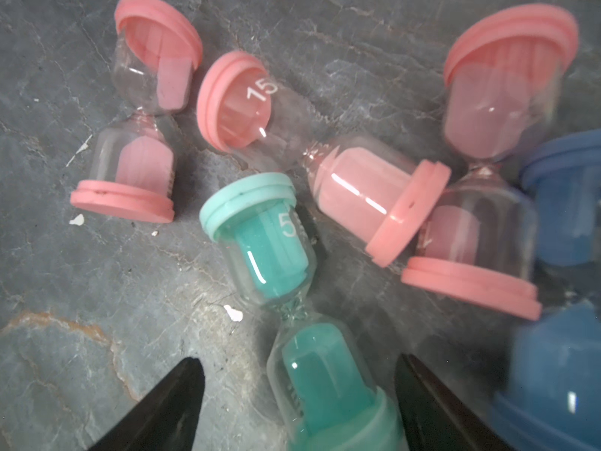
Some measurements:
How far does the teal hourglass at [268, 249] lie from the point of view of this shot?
About 10.1 cm.
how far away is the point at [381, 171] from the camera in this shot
About 9.8 cm.
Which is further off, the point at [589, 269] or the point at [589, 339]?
The point at [589, 269].
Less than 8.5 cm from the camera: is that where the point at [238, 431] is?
No.
